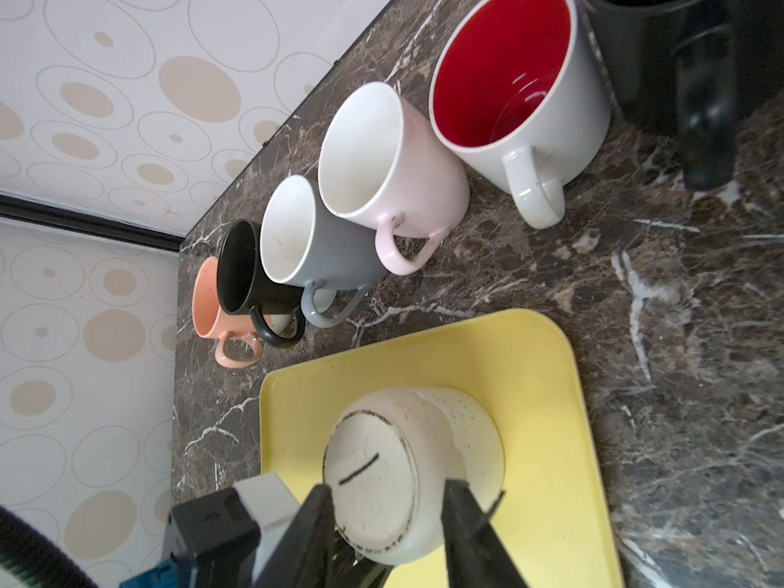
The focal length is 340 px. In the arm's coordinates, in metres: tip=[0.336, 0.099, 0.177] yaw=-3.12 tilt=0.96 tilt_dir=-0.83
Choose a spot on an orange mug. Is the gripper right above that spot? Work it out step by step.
Orange mug: at (241, 331)
Going straight down, the gripper lands at: (566, 430)
Gap right in the picture ≈ -0.324 m
Gap up in the picture ≈ 0.080 m
Picture right, in the arm's axes = (cos(yaw), sin(yaw)) = (cos(-3.12), sin(-3.12)) = (-1.000, -0.022)
Picture up, in the arm's axes = (-sin(yaw), cos(yaw)) = (0.022, -1.000)
Move = gap right * picture right + gap up * picture up = -0.324 * (-1.000, -0.022) + 0.080 * (0.022, -1.000) = (0.326, -0.073) m
New position = tip + move = (0.336, 0.099) + (0.326, -0.073) = (0.662, 0.026) m
Distance to move = sqrt(0.326^2 + (-0.073)^2) = 0.334 m
Lined up (within 0.02 m)? 0.334 >= 0.02, so no
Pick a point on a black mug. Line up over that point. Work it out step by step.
Black mug: at (697, 58)
Going straight down, the gripper lands at: (566, 430)
Gap right in the picture ≈ 0.081 m
Gap up in the picture ≈ 0.138 m
Picture right, in the arm's axes = (cos(yaw), sin(yaw)) = (cos(-3.12), sin(-3.12)) = (-1.000, -0.022)
Picture up, in the arm's axes = (-sin(yaw), cos(yaw)) = (0.022, -1.000)
Move = gap right * picture right + gap up * picture up = 0.081 * (-1.000, -0.022) + 0.138 * (0.022, -1.000) = (-0.078, -0.140) m
New position = tip + move = (0.336, 0.099) + (-0.078, -0.140) = (0.258, -0.041) m
Distance to move = sqrt((-0.078)^2 + (-0.140)^2) = 0.160 m
Already lined up (within 0.02 m)? 0.160 >= 0.02, so no
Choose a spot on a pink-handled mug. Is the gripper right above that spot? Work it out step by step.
Pink-handled mug: at (391, 175)
Going straight down, the gripper lands at: (566, 430)
Gap right in the picture ≈ -0.052 m
Gap up in the picture ≈ 0.138 m
Picture right, in the arm's axes = (cos(yaw), sin(yaw)) = (cos(-3.12), sin(-3.12)) = (-1.000, -0.022)
Picture up, in the arm's axes = (-sin(yaw), cos(yaw)) = (0.022, -1.000)
Move = gap right * picture right + gap up * picture up = -0.052 * (-1.000, -0.022) + 0.138 * (0.022, -1.000) = (0.055, -0.137) m
New position = tip + move = (0.336, 0.099) + (0.055, -0.137) = (0.391, -0.038) m
Distance to move = sqrt(0.055^2 + (-0.137)^2) = 0.148 m
Lined up (within 0.02 m)? 0.148 >= 0.02, so no
